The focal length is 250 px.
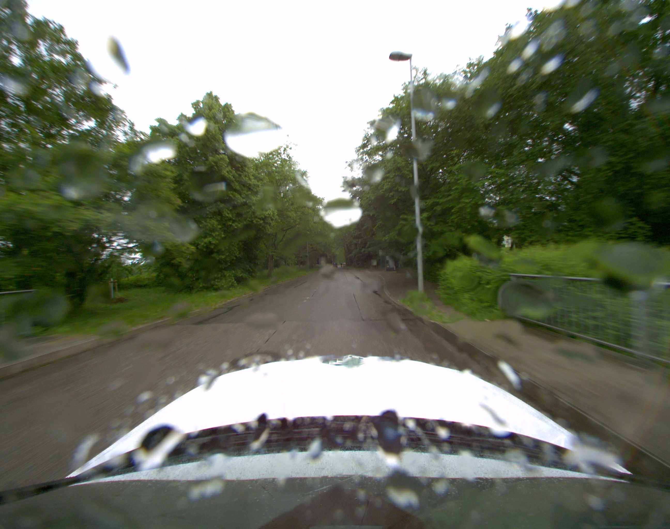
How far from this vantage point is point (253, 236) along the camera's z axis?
17.8m

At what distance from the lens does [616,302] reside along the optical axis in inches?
161

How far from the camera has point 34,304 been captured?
17.6 ft

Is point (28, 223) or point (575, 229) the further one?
point (575, 229)

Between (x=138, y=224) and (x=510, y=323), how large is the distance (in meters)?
9.71

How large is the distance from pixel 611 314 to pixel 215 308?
10.8m

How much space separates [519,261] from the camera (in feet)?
18.3

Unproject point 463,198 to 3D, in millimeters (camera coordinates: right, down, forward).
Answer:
(4911, -2547, 9973)

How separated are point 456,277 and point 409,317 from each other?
192 centimetres

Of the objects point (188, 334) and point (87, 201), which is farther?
point (87, 201)

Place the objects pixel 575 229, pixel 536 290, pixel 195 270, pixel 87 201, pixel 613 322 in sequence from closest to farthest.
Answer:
pixel 613 322 → pixel 536 290 → pixel 87 201 → pixel 575 229 → pixel 195 270

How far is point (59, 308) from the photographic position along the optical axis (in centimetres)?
616

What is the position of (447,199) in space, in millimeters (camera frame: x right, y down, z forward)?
(4595, -2679, 10679)

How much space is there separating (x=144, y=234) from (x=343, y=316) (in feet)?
20.4

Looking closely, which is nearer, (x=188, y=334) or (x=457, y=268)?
(x=188, y=334)

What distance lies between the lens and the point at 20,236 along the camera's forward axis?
19.5 ft

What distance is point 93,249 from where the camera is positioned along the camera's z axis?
24.3 feet

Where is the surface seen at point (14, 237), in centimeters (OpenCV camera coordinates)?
(-751, -58, 579)

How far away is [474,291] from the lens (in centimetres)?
646

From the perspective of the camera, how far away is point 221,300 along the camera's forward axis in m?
11.2

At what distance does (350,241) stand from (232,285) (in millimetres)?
50327

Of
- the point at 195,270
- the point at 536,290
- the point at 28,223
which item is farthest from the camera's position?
the point at 195,270

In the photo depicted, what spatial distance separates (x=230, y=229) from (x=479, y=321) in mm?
15215
